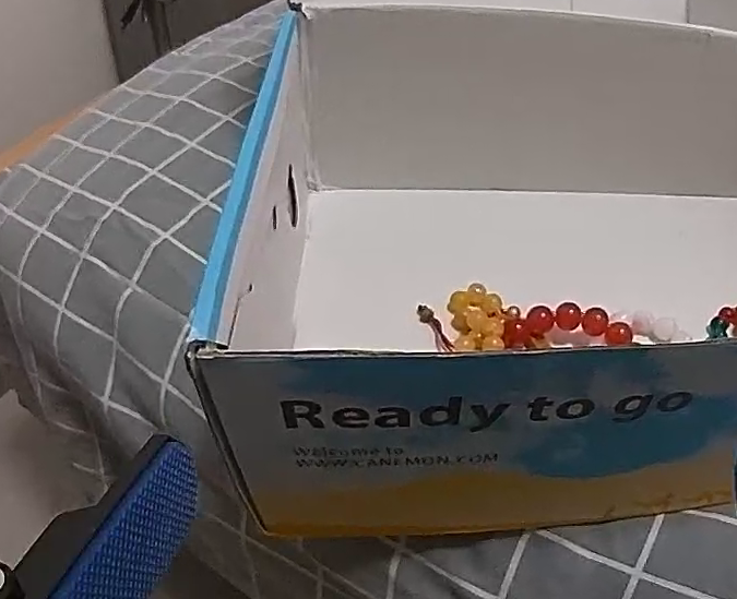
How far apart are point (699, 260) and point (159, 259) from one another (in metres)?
0.315

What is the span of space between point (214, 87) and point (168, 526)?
43.5 cm

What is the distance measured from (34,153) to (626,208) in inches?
17.35

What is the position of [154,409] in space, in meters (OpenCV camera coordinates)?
(-0.113, 0.058, 0.338)

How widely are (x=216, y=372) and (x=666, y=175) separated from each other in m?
0.336

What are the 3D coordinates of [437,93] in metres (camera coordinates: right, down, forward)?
(0.037, -0.116, 0.366)

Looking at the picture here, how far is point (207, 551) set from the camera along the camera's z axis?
42.7 cm

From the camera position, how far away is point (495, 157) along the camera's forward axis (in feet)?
1.294

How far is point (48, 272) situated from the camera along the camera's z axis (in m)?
0.393

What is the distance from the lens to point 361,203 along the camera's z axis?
40.4 cm

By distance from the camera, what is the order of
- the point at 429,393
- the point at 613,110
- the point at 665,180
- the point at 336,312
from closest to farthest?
the point at 429,393 → the point at 336,312 → the point at 613,110 → the point at 665,180

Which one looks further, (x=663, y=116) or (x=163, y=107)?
(x=163, y=107)

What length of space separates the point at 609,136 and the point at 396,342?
0.187 meters

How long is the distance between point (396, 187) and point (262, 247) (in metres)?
0.174

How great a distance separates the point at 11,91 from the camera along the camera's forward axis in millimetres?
816

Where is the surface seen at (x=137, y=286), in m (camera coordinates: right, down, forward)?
(-0.131, -0.006, 0.365)

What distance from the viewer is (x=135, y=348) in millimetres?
350

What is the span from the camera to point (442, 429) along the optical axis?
0.199m

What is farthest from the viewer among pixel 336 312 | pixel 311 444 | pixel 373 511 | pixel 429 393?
pixel 336 312

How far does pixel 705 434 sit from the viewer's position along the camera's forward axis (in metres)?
0.208

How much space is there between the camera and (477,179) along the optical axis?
40.6 cm

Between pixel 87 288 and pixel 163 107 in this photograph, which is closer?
pixel 87 288

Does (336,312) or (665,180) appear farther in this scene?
(665,180)
